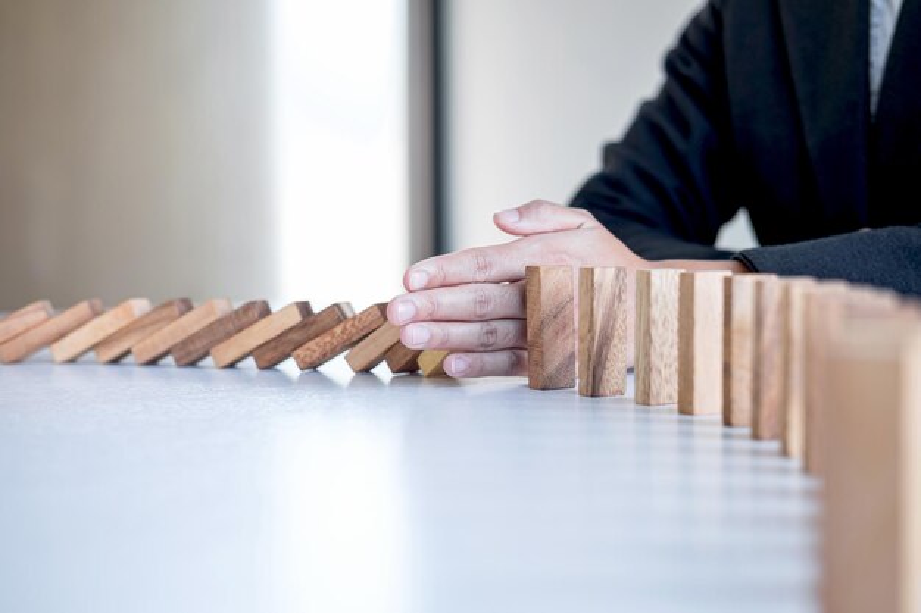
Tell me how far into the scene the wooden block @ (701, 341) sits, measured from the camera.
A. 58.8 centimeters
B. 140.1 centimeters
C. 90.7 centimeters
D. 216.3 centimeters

C

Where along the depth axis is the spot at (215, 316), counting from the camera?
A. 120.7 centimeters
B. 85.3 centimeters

A

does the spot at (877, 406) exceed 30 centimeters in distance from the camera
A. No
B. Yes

B

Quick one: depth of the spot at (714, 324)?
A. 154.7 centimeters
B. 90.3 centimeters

B

